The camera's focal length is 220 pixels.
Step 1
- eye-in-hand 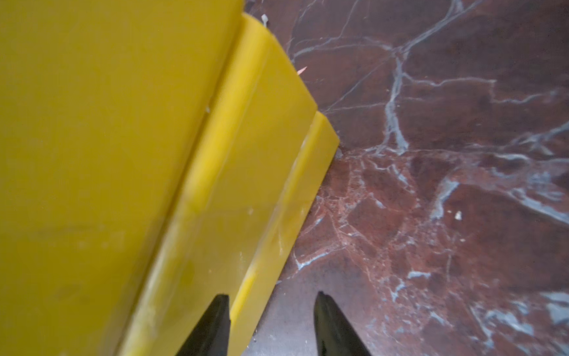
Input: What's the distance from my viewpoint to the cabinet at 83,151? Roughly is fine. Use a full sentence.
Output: From the lens, the cabinet at 83,151 is about 48 mm away.
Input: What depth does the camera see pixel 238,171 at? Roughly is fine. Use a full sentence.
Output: The depth of pixel 238,171 is 89 mm.
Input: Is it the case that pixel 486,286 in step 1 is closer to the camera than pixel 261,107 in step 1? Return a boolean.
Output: false
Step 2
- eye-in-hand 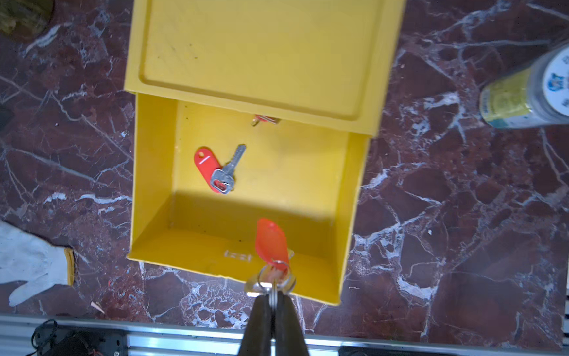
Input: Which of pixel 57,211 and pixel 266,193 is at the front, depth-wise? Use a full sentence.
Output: Checking pixel 57,211 against pixel 266,193, the one with less depth is pixel 266,193.
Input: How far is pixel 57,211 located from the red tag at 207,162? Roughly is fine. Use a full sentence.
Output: Measured in 3D, the distance from pixel 57,211 to the red tag at 207,162 is 420 mm.
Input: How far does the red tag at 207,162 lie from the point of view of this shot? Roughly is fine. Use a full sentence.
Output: From where the picture was taken, the red tag at 207,162 is about 231 mm away.
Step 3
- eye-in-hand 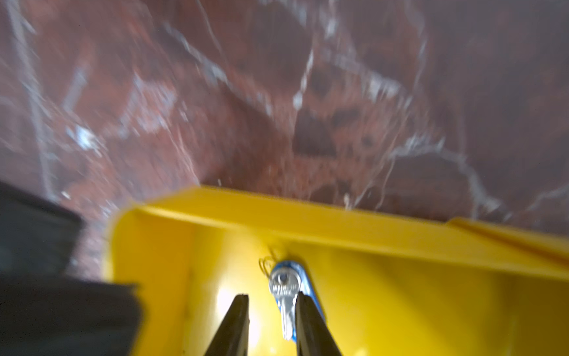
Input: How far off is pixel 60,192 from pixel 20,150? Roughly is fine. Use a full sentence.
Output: Going straight from pixel 20,150 to pixel 60,192 covers 30 mm.
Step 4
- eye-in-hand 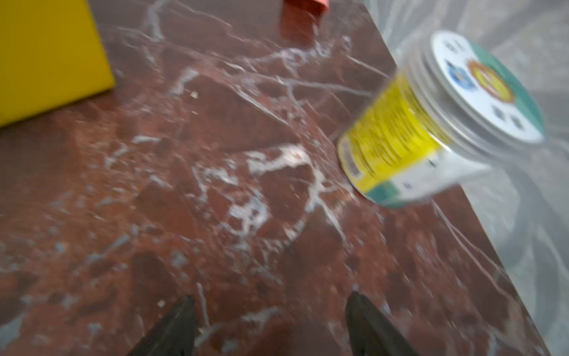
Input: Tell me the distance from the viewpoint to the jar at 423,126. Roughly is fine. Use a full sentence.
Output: The camera depth at the jar at 423,126 is 126 mm.
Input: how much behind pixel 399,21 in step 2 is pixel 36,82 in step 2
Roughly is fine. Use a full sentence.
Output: The difference in camera distance, pixel 36,82 in step 2 minus pixel 399,21 in step 2, is 248 mm.
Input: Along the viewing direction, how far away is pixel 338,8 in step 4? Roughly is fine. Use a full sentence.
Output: Seen from the camera, pixel 338,8 in step 4 lies at a depth of 299 mm.
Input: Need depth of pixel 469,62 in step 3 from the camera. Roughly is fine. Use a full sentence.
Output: By my estimate, pixel 469,62 in step 3 is 131 mm from the camera.
